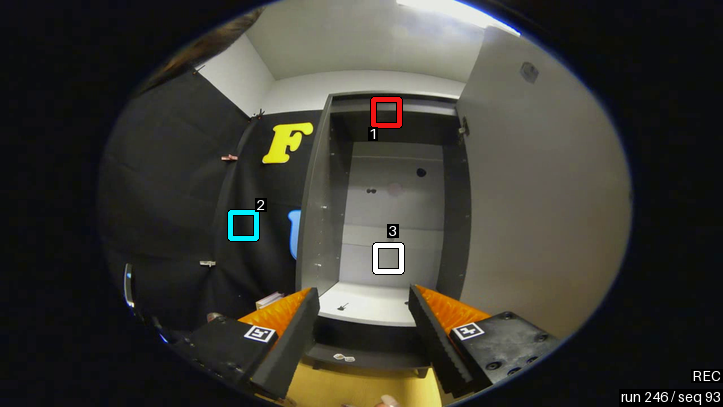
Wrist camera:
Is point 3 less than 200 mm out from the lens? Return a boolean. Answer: False
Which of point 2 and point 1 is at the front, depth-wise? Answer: point 1
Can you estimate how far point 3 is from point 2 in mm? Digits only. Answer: 738
